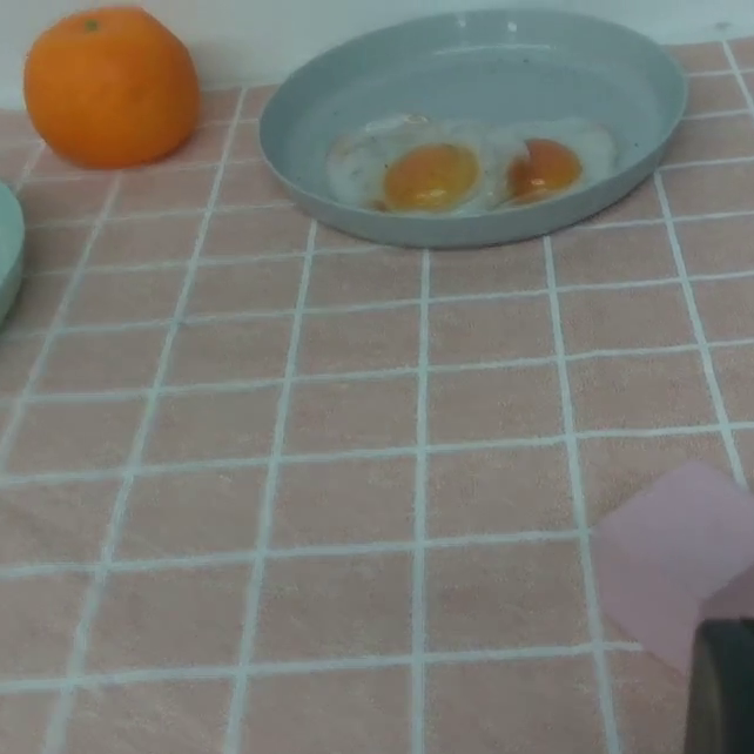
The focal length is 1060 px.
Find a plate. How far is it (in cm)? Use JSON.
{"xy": [500, 66], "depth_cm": 53.0}
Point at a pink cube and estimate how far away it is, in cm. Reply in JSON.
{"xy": [693, 547], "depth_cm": 25.3}
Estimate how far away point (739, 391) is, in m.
0.345
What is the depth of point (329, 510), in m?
0.329
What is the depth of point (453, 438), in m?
0.345
